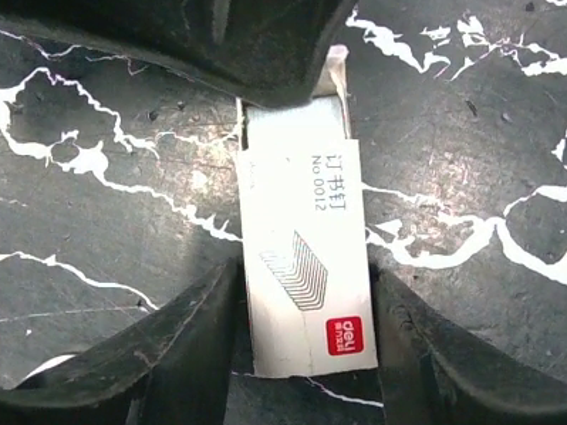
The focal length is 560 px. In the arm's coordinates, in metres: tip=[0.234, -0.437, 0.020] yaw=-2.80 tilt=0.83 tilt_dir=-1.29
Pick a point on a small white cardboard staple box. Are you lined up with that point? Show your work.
Small white cardboard staple box: pixel (299, 158)
Spot straight below the gripper: (302, 281)
Gap right in the picture ~ -0.001 m
Gap up in the picture ~ 0.032 m
Picture right, in the arm's axes = (cos(yaw), sin(yaw)) = (cos(-2.80), sin(-2.80)) = (-0.942, -0.335)
Picture up, in the arm's axes = (-sin(yaw), cos(yaw)) = (0.335, -0.942)
Move = gap right * picture right + gap up * picture up = -0.001 * (-0.942, -0.335) + 0.032 * (0.335, -0.942) = (0.012, -0.030) m
Target = tip + move = (0.234, -0.437) + (0.012, -0.030) = (0.246, -0.467) m
Distance to move = sqrt(0.012**2 + (-0.030)**2) = 0.032 m
Lined up (within 0.02 m)? 0.032 >= 0.02, so no
